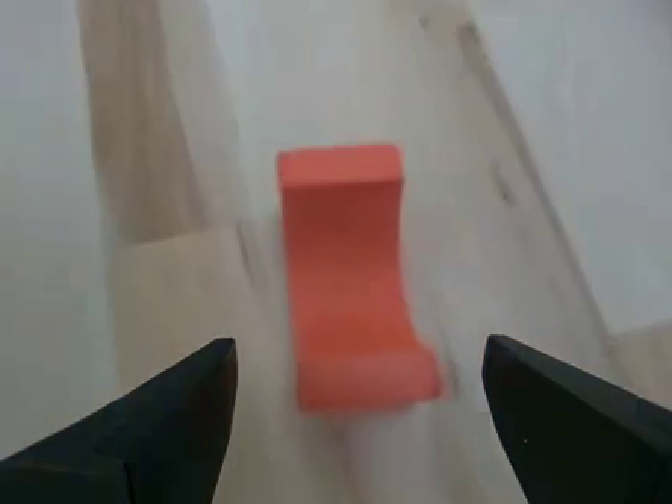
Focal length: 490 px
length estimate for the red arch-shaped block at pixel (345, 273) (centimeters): 5.9
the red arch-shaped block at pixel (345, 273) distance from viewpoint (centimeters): 11.9
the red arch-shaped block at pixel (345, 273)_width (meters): 0.029
